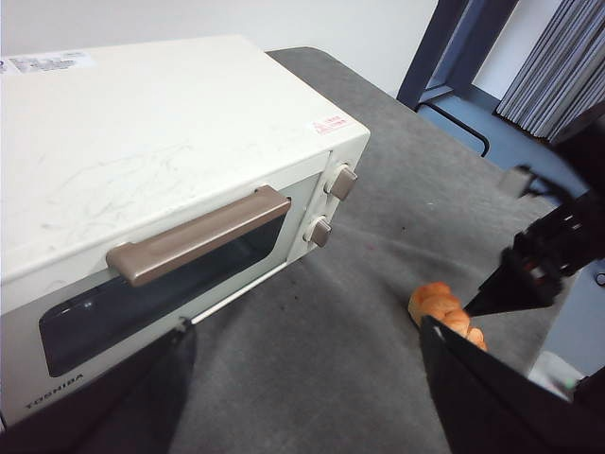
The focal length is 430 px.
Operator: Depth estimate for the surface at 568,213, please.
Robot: 39.0 centimeters
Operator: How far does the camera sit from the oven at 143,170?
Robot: 29.7 centimeters
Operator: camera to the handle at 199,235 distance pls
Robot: 28.5 centimeters
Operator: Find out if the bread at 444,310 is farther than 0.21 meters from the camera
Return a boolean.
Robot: true
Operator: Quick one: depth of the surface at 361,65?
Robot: 136.8 centimeters
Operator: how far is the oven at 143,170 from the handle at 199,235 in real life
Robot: 6.2 centimeters
